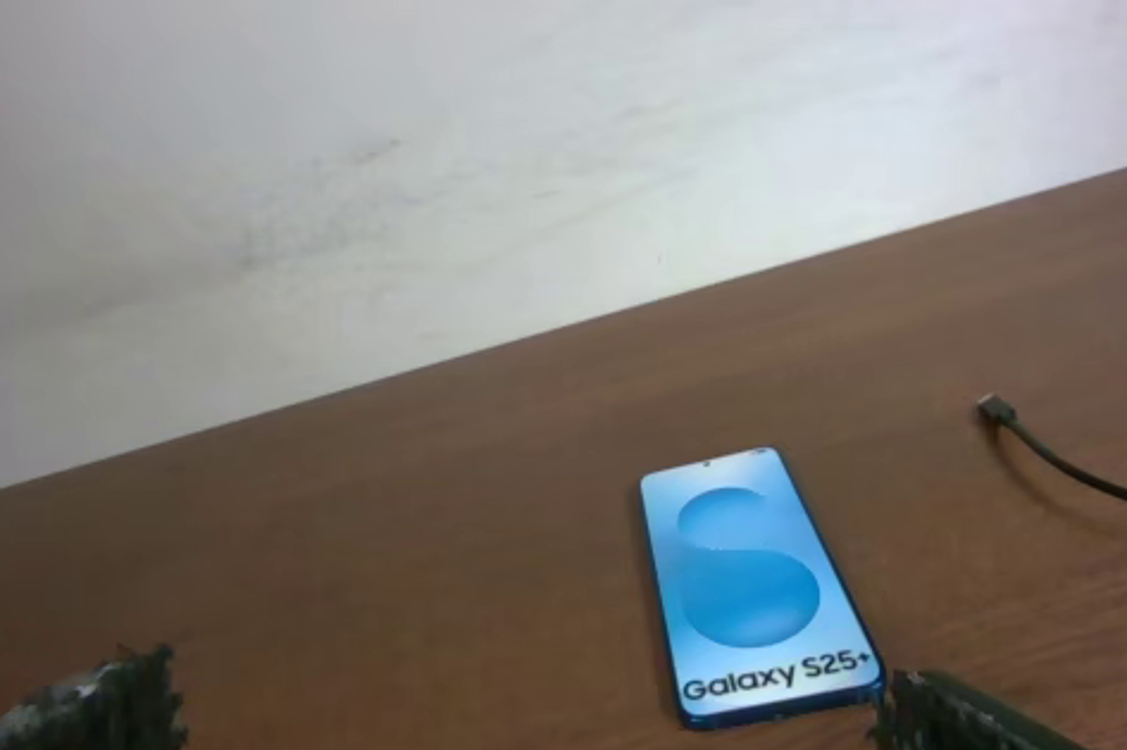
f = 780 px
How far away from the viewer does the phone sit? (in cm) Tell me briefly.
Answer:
I'd say 29 cm.
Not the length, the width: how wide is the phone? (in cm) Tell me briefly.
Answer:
Probably around 7 cm.
